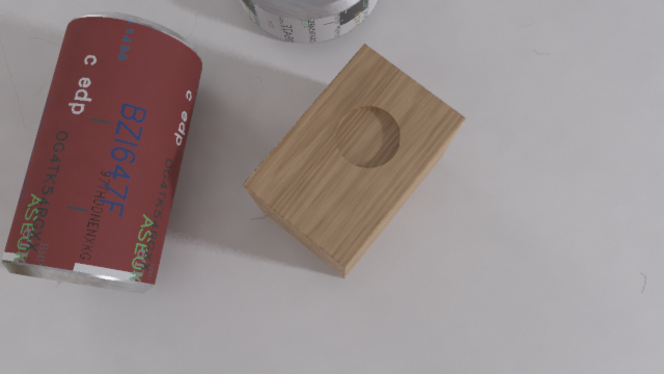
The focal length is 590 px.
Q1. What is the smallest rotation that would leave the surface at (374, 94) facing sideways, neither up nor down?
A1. 90°.

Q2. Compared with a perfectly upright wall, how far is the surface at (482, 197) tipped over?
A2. 90°.

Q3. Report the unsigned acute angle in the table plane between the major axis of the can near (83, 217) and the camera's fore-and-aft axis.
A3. 13°.

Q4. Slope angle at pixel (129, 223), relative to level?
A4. 49°.

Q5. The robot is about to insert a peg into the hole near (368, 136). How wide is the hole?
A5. 3cm.

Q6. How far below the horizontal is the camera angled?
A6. 77°.

